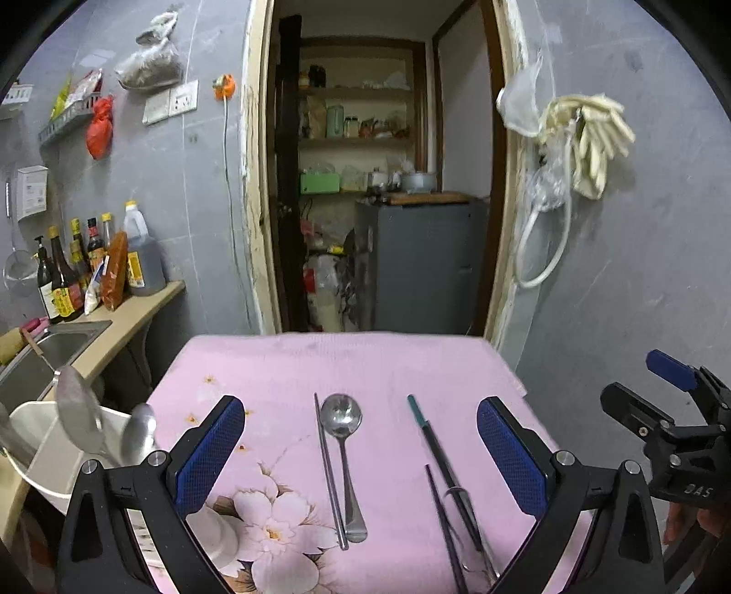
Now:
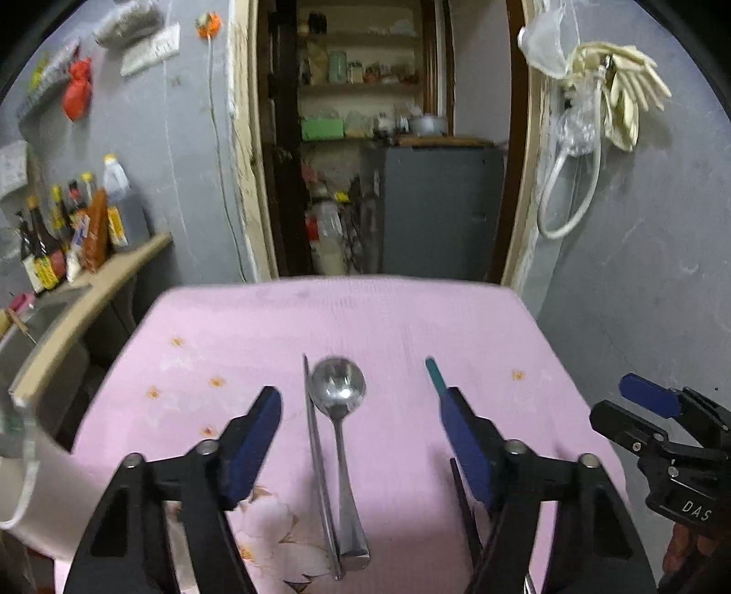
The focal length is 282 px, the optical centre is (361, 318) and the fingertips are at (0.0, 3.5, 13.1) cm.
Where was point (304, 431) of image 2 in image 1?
[317, 447]
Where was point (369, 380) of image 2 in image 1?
[364, 412]
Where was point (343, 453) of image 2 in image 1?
[346, 462]
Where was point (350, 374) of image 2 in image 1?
[350, 407]
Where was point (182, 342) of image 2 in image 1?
[213, 380]
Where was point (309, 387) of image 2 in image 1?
[320, 416]
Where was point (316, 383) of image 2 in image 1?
[325, 413]
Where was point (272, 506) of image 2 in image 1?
[294, 499]
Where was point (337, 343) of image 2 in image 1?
[340, 384]
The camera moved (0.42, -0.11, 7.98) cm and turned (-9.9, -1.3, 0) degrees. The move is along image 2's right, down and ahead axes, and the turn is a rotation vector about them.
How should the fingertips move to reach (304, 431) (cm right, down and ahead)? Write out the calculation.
In image 1: (317, 447)
Lens distortion: too large to triangulate
Depth by eye ≈ 18.5 cm
Right of the camera ≈ -4.0 cm
Down from the camera ≈ 8.0 cm
From the fingertips = (right, down, depth) − fingertips = (-4.0, 8.0, 18.5) − (0.0, 3.5, 13.1) = (-4.0, 4.5, 5.4) cm
Between the fingers? no
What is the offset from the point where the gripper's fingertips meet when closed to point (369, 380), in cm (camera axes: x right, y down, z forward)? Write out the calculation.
In image 1: (364, 412)
Lens distortion: too large to triangulate
Depth by eye ≈ 22.2 cm
Right of the camera = (x − centre x) × depth ÷ focal length = (369 − 361) × 22.2 ÷ 282 = 0.6 cm
Down from the camera = (y − centre y) × depth ÷ focal length = (380 − 318) × 22.2 ÷ 282 = 4.9 cm
From the fingertips = (right, down, depth) − fingertips = (0.6, 4.9, 22.2) − (0.0, 3.5, 13.1) = (0.6, 1.4, 9.1) cm
Between the fingers? no
